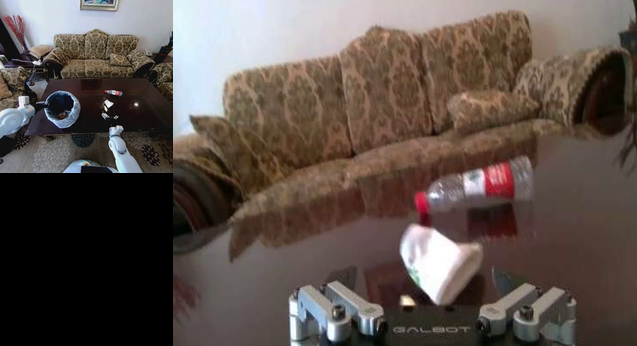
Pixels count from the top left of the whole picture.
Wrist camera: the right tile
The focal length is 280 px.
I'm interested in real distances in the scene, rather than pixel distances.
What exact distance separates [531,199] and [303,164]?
1.496m

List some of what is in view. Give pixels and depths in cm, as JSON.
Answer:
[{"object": "scrap", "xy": [440, 264], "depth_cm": 32.2}, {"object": "bottle", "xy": [474, 186], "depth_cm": 52.8}]

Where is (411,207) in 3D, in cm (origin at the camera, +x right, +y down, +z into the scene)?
(1.3, 5.7, 60.6)

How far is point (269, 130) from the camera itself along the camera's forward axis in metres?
1.729

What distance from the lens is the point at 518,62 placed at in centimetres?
185.0

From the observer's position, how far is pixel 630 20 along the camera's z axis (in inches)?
87.21

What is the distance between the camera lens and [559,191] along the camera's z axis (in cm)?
52.2

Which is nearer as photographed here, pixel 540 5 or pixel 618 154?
pixel 618 154

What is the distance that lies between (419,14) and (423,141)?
94.0cm

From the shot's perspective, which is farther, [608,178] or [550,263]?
[608,178]

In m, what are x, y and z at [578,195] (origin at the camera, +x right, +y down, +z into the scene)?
(0.309, 0.031, 0.492)

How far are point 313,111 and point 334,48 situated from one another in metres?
0.476

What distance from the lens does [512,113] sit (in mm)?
1426

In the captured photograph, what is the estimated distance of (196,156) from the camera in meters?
1.246

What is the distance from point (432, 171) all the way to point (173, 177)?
1.131m

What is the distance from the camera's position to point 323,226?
642 mm

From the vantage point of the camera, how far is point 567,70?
1.384 meters

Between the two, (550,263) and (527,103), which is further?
(527,103)
